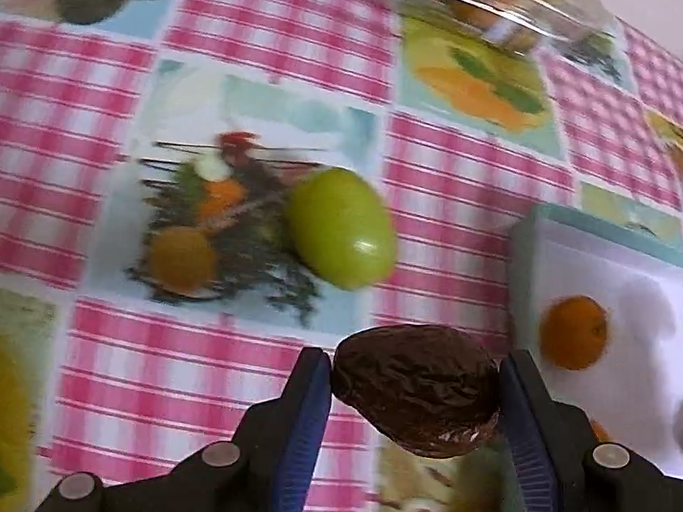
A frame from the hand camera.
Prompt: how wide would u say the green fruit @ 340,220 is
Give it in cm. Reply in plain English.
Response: About 4.0cm across.

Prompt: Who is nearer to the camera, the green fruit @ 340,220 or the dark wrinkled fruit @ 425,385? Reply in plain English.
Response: The dark wrinkled fruit sits closer.

